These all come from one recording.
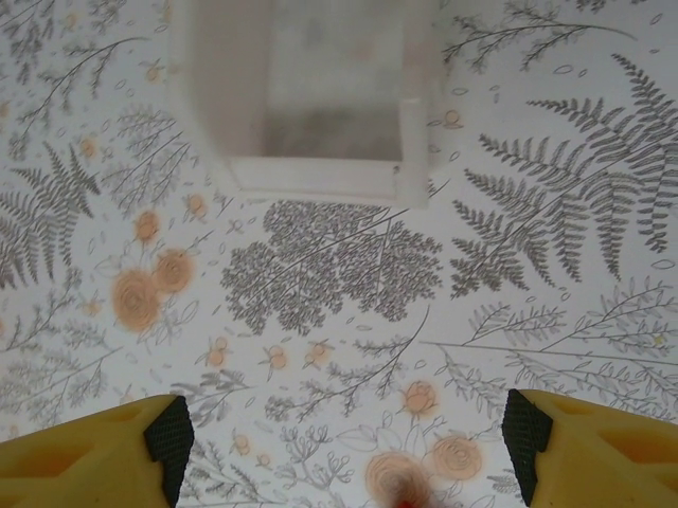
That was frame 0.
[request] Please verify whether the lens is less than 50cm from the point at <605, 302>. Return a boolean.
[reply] true
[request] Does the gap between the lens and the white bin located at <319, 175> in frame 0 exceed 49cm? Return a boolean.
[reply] false
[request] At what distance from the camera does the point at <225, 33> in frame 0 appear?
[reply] 21.3cm
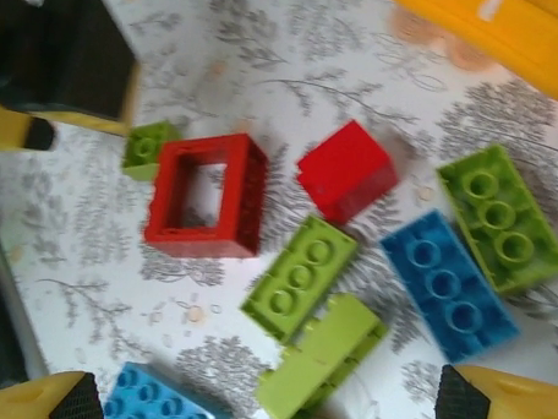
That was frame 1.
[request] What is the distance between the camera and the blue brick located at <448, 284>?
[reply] 21.1cm
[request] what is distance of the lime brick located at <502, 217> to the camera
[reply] 21.6cm
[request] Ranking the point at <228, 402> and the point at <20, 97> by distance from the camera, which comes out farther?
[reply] the point at <228, 402>
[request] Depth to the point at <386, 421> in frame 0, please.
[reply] 25.0cm
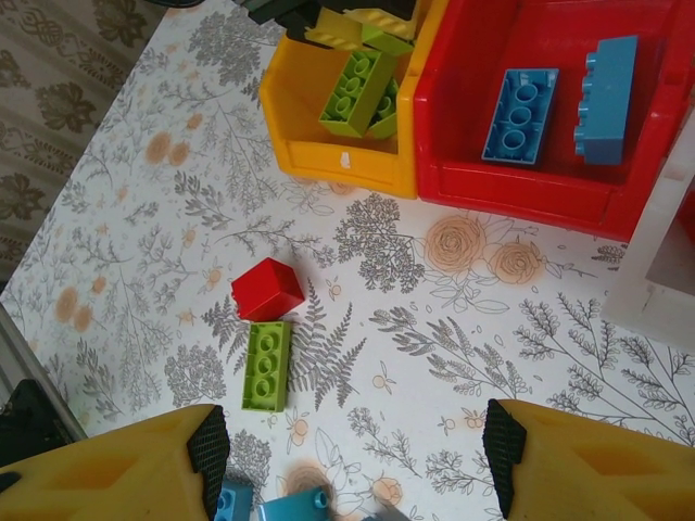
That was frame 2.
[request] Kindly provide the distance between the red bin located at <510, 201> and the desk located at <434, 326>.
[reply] 9.1cm
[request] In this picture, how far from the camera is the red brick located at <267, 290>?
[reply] 30.3cm
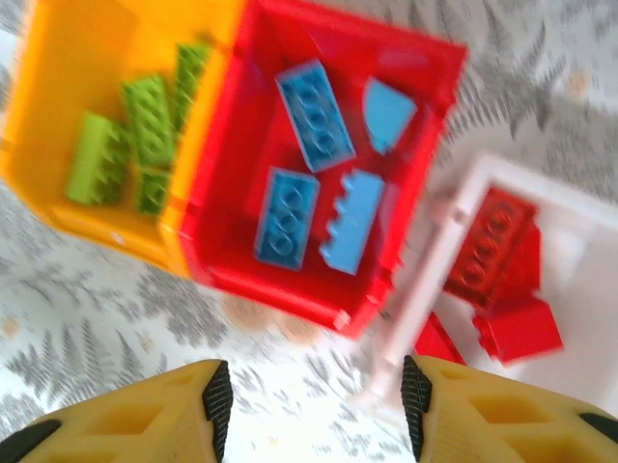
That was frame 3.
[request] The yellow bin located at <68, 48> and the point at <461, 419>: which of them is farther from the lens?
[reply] the yellow bin located at <68, 48>
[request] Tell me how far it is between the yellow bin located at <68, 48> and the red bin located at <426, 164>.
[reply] 22.8cm
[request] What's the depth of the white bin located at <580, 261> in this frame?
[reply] 25.7cm
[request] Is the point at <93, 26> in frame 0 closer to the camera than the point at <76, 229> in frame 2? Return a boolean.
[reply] true
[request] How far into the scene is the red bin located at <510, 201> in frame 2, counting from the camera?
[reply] 23.5cm
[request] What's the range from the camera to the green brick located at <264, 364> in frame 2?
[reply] 31.6cm
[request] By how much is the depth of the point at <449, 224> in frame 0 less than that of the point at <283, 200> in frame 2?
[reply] 13.0cm
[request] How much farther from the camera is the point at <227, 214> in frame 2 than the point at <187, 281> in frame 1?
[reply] 10.6cm
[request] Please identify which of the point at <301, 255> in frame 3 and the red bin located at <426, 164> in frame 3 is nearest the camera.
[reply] the red bin located at <426, 164> in frame 3
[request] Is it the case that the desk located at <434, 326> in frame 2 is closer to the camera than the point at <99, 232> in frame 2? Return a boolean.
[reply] true
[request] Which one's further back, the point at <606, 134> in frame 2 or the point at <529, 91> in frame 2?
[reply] the point at <529, 91> in frame 2
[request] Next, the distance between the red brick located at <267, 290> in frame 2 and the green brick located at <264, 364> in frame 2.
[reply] 5.8cm
